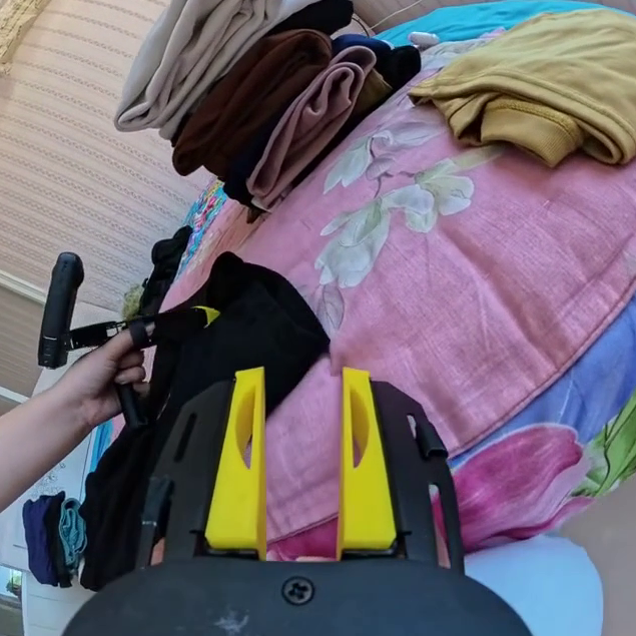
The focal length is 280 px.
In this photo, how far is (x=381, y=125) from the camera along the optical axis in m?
0.297

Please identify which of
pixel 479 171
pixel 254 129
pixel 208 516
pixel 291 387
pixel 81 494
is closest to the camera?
pixel 208 516

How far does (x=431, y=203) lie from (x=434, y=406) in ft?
0.422

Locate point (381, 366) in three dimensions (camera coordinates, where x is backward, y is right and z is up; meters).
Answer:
(-0.157, 0.036, -0.027)

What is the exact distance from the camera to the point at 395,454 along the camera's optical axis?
0.244ft

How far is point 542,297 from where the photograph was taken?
0.106 metres

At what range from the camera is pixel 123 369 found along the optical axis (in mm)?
261

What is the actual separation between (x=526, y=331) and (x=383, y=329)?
80mm

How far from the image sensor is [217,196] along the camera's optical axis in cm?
102.0

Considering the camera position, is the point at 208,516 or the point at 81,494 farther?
the point at 81,494

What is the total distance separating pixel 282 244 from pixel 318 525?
11.05 inches

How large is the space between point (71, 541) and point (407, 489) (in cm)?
115.8

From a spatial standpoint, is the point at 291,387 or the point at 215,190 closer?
the point at 291,387

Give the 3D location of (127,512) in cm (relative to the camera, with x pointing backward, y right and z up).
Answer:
(-34.4, -33.8, -32.7)

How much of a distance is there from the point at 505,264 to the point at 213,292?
0.353 meters

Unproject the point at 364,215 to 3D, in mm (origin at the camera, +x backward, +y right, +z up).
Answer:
(-233, 39, 87)

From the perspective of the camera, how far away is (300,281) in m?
0.260

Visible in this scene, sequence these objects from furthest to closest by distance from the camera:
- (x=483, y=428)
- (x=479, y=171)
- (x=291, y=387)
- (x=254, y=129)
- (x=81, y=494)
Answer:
(x=81, y=494), (x=254, y=129), (x=291, y=387), (x=479, y=171), (x=483, y=428)

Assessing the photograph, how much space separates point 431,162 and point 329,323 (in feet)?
0.485

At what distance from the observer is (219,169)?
40.1cm

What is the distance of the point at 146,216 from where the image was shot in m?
1.732

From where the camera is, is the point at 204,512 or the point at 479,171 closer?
the point at 204,512

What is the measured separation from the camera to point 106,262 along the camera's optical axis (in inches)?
70.83
